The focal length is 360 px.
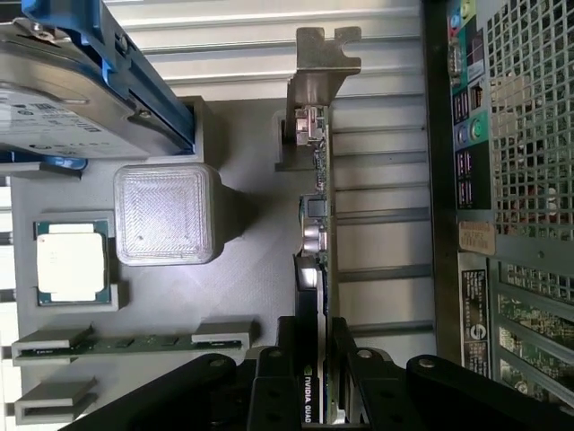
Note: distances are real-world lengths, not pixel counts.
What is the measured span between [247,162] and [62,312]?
0.153 metres

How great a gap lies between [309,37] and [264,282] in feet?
0.520

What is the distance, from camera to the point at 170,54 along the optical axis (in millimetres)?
242

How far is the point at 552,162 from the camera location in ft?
0.471

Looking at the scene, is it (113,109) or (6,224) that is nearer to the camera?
(113,109)

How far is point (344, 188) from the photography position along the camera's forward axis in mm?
245

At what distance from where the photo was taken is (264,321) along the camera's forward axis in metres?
0.241

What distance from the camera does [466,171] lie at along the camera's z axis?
0.690ft

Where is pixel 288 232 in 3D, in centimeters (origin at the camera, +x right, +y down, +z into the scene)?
(0.1, 0.9, 24.0)

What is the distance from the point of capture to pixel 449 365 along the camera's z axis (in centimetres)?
10.7

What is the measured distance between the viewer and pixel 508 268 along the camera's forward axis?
0.210 m

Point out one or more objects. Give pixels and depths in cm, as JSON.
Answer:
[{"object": "memory stick", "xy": [135, 341], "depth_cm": 23.4}, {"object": "gpu", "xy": [314, 225], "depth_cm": 15.3}, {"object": "processor", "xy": [73, 260], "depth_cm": 22.2}]

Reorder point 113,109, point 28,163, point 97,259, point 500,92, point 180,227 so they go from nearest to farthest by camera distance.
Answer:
point 180,227 → point 113,109 → point 500,92 → point 28,163 → point 97,259

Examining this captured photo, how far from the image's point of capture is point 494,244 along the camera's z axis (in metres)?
0.186

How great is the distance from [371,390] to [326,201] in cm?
8.0

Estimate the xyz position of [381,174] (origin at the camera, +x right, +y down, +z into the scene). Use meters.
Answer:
(0.065, -0.031, 0.245)

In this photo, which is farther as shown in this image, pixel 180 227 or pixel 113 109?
pixel 113 109

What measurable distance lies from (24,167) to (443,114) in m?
0.250
